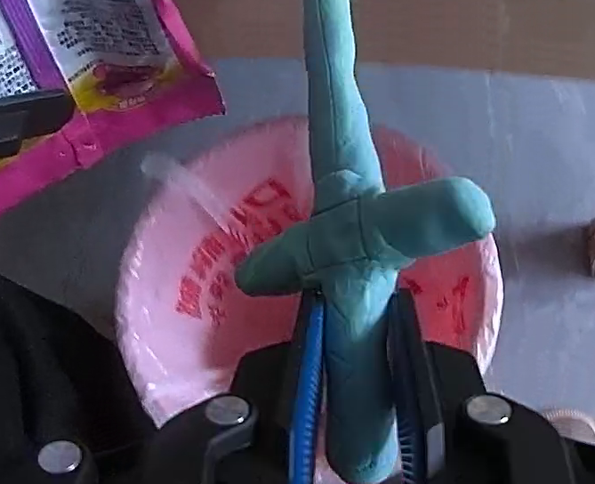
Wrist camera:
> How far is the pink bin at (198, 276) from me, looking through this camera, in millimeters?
449 mm, roughly.
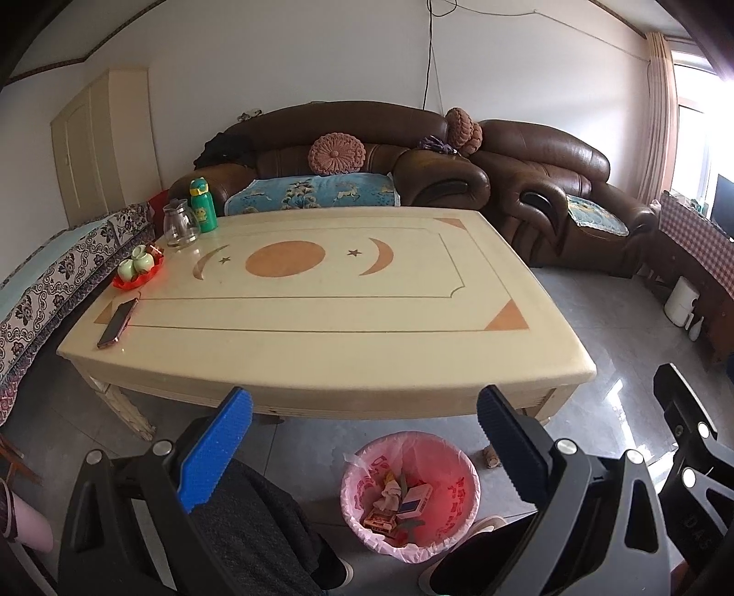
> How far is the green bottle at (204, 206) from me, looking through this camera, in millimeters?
831 mm, roughly.
